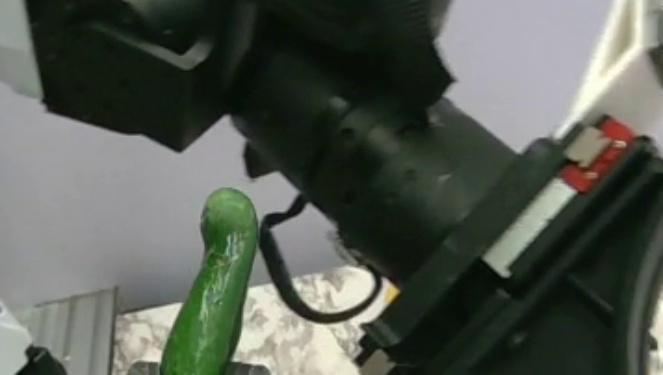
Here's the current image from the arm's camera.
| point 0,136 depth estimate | 0.745 m. |
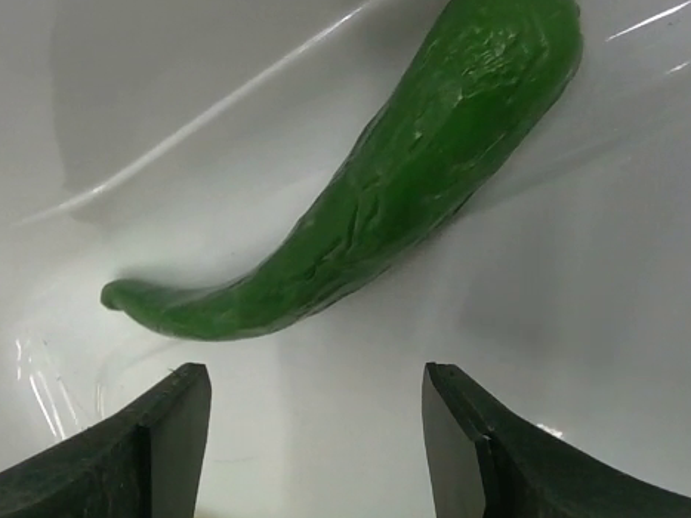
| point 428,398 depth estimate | 0.144 m. |
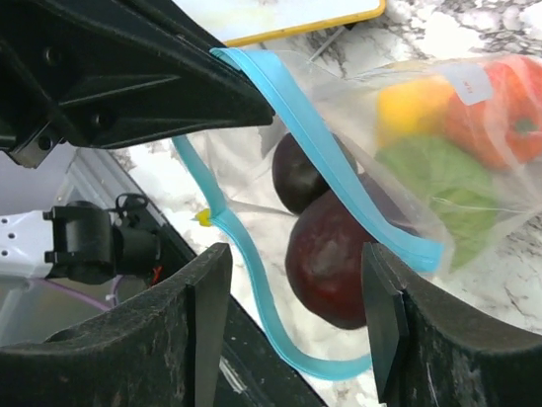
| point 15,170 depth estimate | 0.735 m. |
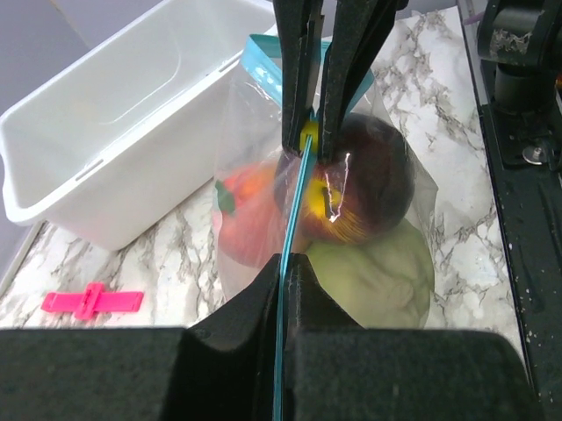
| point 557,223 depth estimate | 0.357 m. |
